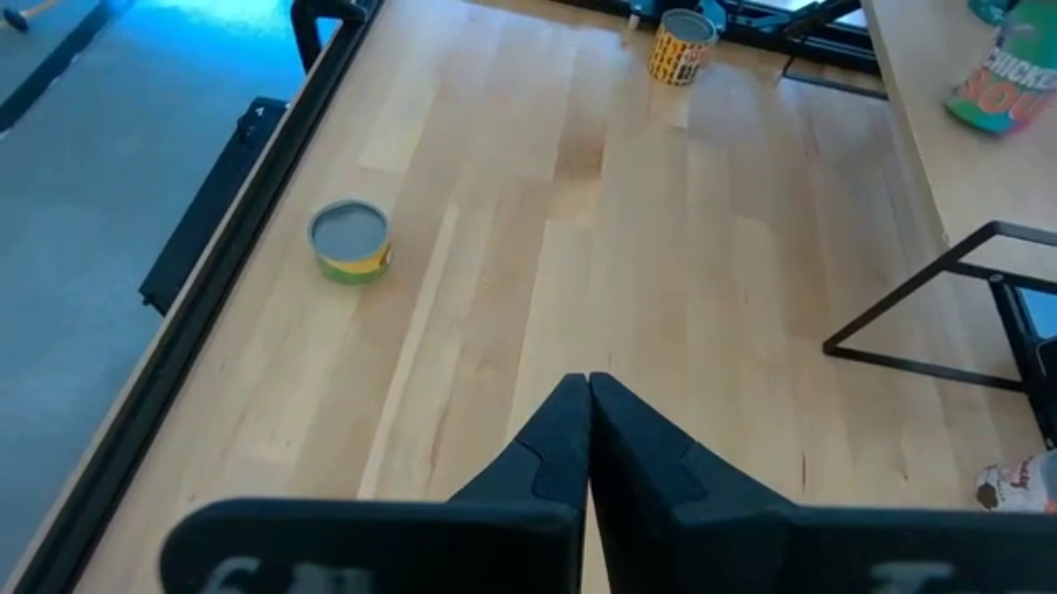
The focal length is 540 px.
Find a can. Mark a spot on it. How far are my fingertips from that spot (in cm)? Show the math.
Where the fingertips would meet: pixel (582, 396), depth ≈ 11.0 cm
Can: pixel (350, 223), depth ≈ 44.7 cm
Ahead = object depth − fingertip depth = 44.7 − 11.0 = 33.7 cm
Right of the fingertips ≈ -16.3 cm
Down from the fingertips ≈ -8.6 cm
Distance = √(ahead² + right² + down²) = √(33.7² + (-16.3)² + (-8.6)²) = 38.4 cm
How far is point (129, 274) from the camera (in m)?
1.328
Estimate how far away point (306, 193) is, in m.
0.491
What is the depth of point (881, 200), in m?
0.597
